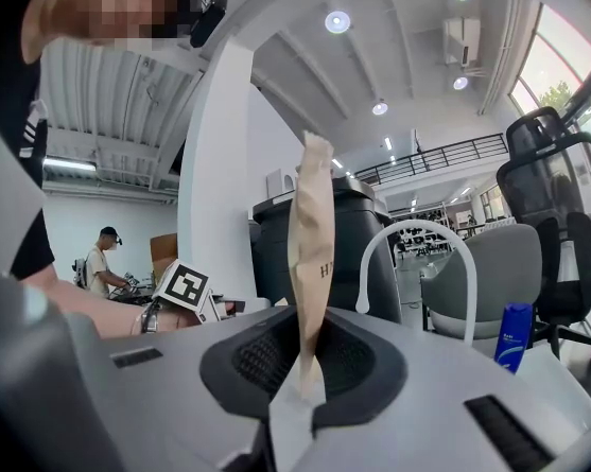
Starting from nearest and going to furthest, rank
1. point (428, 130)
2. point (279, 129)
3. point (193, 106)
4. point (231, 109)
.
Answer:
point (231, 109)
point (193, 106)
point (279, 129)
point (428, 130)

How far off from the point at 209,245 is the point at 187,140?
543 millimetres

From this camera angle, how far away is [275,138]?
2443 mm

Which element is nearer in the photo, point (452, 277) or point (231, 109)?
point (452, 277)

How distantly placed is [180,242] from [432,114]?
6.774 meters

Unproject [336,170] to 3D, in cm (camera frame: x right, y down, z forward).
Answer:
(170.6, -275.5, 620.7)

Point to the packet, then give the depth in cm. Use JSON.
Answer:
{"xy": [313, 266], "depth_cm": 8.2}

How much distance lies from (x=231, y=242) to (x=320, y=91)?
573.9cm

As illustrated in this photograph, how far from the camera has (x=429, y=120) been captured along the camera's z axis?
340.2 cm

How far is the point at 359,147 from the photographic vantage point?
508.6cm

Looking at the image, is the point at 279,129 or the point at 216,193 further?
the point at 279,129

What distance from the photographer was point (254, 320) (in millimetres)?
87

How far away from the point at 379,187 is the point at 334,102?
333.4 cm

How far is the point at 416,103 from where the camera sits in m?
3.343

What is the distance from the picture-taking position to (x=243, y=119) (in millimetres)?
707

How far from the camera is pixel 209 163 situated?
55.4 cm

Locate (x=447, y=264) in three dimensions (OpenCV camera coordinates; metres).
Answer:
(0.428, 0.090, 0.341)

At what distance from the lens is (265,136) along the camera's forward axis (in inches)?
89.21
